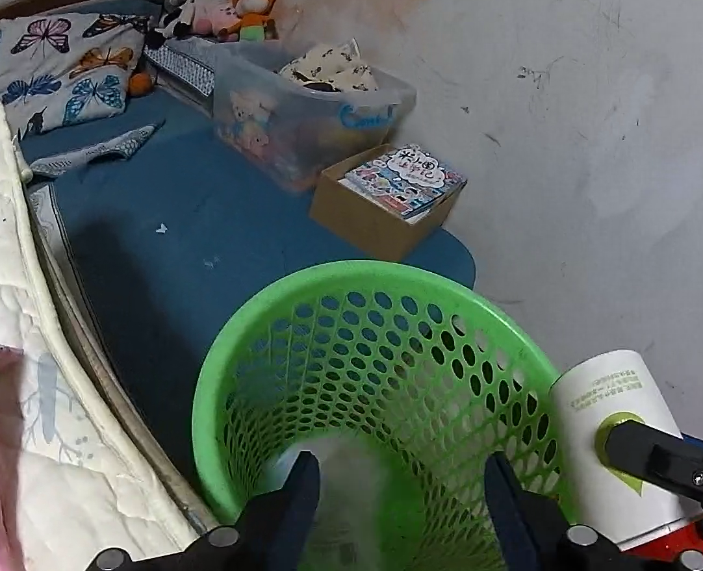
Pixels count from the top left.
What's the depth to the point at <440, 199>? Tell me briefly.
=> Roughly 30.6 inches.
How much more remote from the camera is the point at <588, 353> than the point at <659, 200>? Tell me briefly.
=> It's 8.3 inches deeper.
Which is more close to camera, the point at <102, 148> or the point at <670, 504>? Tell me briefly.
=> The point at <670, 504> is closest.
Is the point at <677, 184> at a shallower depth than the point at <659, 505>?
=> no
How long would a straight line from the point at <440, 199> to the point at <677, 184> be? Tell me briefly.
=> Best guess: 18.6 inches.
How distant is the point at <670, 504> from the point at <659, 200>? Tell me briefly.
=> They're about 27.9 inches apart.
